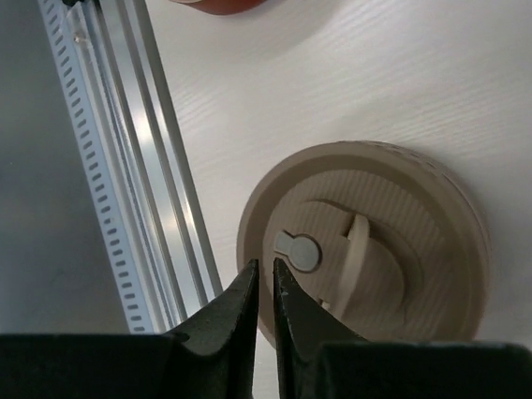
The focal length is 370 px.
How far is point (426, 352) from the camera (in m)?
0.034
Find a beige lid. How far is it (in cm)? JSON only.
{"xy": [378, 234], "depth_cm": 15.6}
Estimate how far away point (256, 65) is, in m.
0.244
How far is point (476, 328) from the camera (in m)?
0.142
